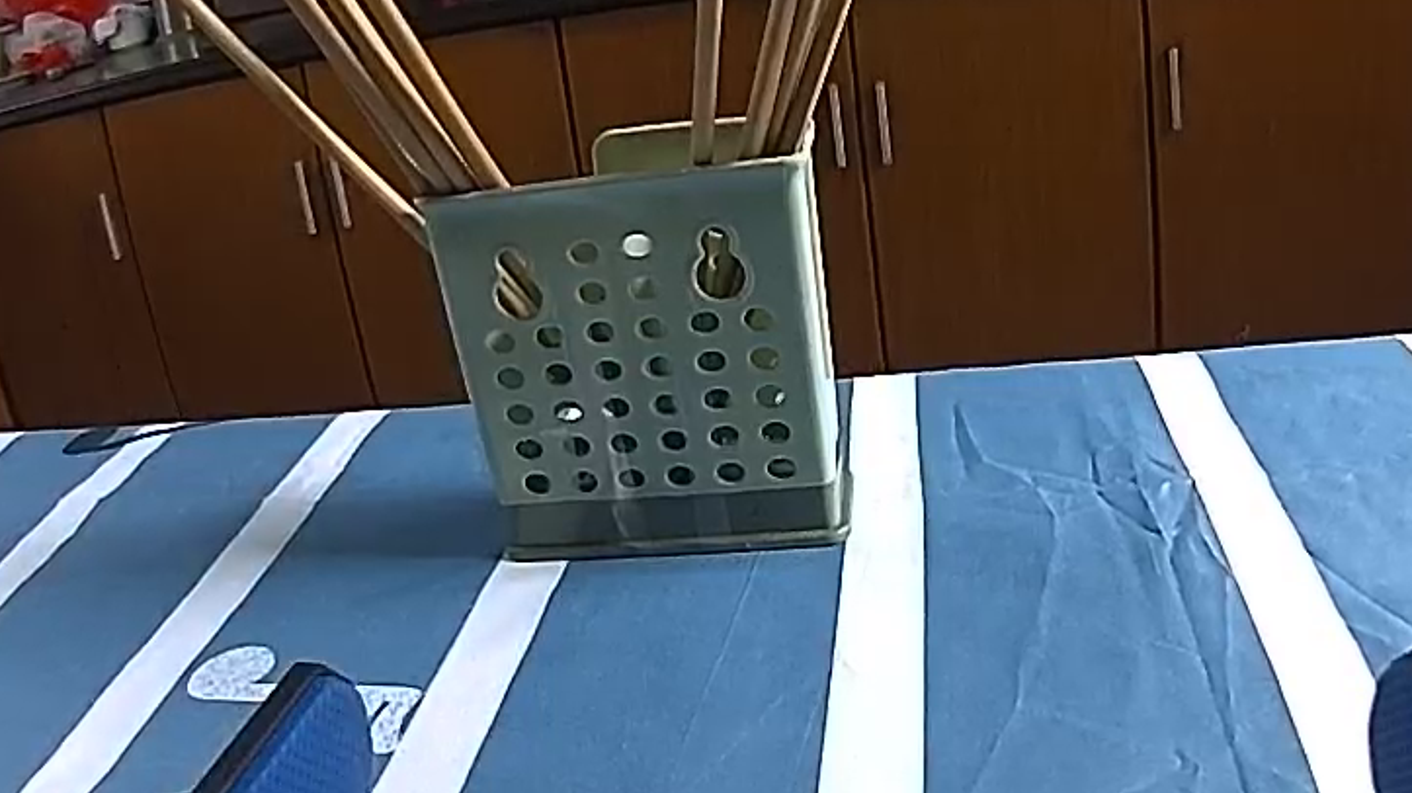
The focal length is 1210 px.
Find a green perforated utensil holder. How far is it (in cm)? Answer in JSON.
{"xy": [641, 315], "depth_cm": 39.4}
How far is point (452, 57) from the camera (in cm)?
149.8
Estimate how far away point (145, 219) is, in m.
1.574
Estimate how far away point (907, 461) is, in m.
0.479
